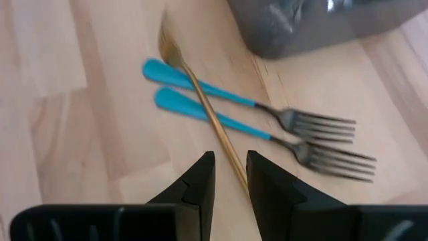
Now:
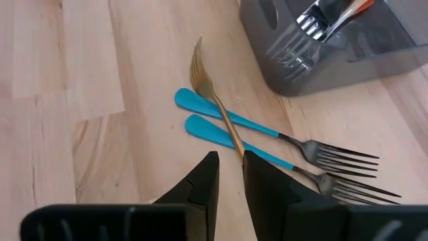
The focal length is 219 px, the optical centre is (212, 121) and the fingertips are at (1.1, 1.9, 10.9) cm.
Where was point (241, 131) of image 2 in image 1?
[215, 102]
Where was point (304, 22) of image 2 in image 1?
out of view
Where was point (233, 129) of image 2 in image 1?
[205, 101]
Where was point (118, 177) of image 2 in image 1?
[84, 156]
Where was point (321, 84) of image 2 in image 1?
[302, 44]
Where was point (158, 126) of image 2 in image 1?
[126, 101]
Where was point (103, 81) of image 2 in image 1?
[61, 54]
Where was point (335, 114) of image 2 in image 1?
[313, 79]
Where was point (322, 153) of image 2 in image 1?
[300, 122]
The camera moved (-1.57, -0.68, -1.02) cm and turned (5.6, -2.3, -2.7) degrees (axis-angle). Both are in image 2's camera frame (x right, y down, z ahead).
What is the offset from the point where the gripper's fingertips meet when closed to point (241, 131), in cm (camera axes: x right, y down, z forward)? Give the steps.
Same point in image 1: (215, 102)
Lens distortion: small
With the camera's turn undone = (215, 102) rotated by (-5.6, 2.3, 2.7) degrees = (224, 124)
Shift in x = 224 - 241 = -17 px
Pixels from centre = 224 - 212 = 12 px
Depth = (focal length * move right - pixels from centre * move ahead) / shift = (219 * (-1.57) - 12 * (-1.02)) / (-17) = (-343.83 - (-12.24)) / (-17) = -331.59 / (-17) = 19.5 cm
Right of the camera = (x - centre x) * depth / focal length = (241 - 212) * 19.5 / 219 = 2.6 cm
Down from the camera = (y - centre y) * depth / focal length = (131 - 121) * 19.5 / 219 = 0.9 cm
From the fingertips = (right, down, depth) - fingertips = (2.6, 0.9, 19.5) - (1.1, 1.9, 10.9) = (1.5, -1.0, 8.6) cm
Between the fingers? no
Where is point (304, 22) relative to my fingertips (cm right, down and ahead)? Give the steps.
Same point in image 1: out of view, so can't triangulate
Depth by eye ~ 23.2 cm
Right of the camera ~ 9.9 cm
Down from the camera ~ -10.6 cm
From the fingertips = (right, down, depth) - fingertips = (9.9, -10.6, 23.2) - (1.1, 1.9, 10.9) = (8.8, -12.5, 12.3) cm
Between the fingers? no
